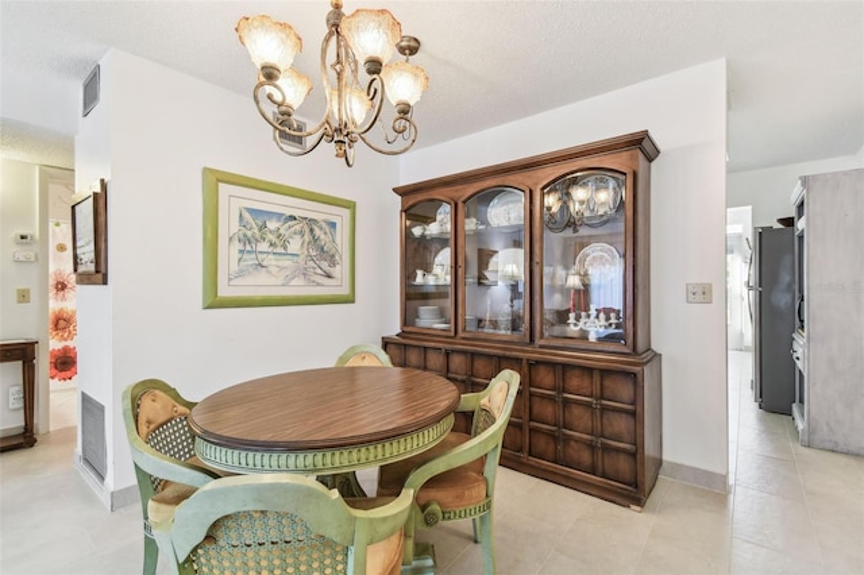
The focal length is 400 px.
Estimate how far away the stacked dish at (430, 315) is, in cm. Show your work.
Opposite edges: (415, 322), (449, 322)
Real size ≈ 27.7 cm
Apparent size = 449 - 415 = 34 px
Distance = focal length · real size / apparent size = 400 · 27.7 / 34 = 325.9 cm
